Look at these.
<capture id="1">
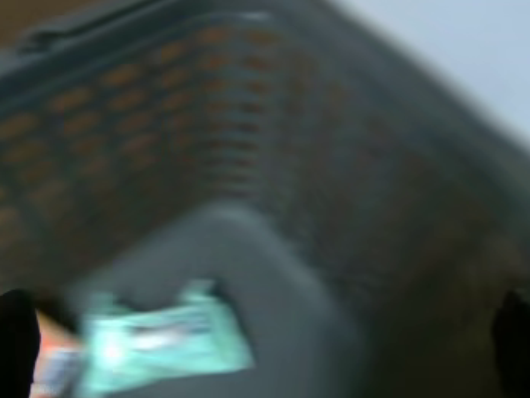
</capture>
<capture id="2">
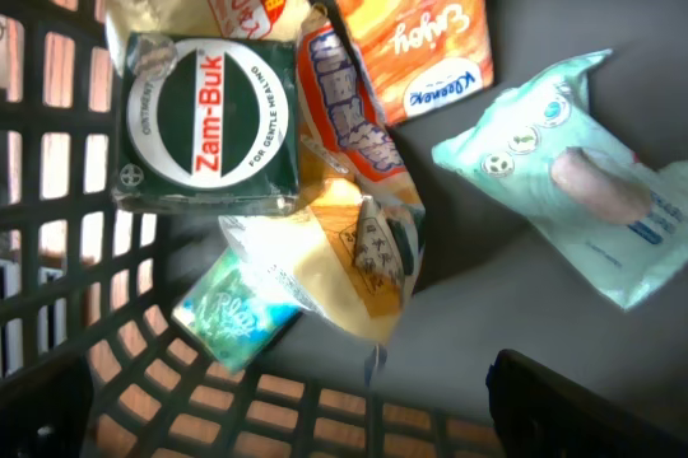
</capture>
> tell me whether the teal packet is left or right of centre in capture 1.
Left
